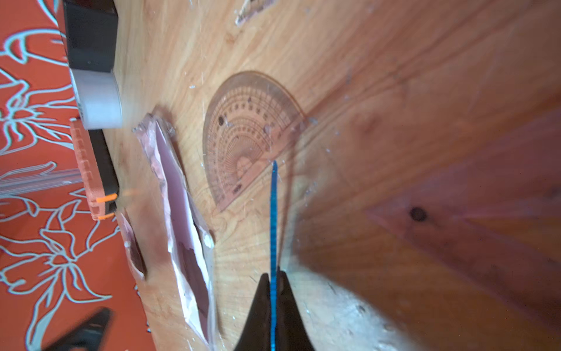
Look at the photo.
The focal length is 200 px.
You point straight at the brownish half-round protractor near x=254, y=117 after moving 11 mm left and 65 mm up.
The forward offset of the blue ruler near x=275, y=167 from the gripper's fingertips along the tool axis is 27 mm.
Ignoring sideways offset, the brownish half-round protractor near x=254, y=117 is ahead of the fingertips along the tool axis by 42 mm.
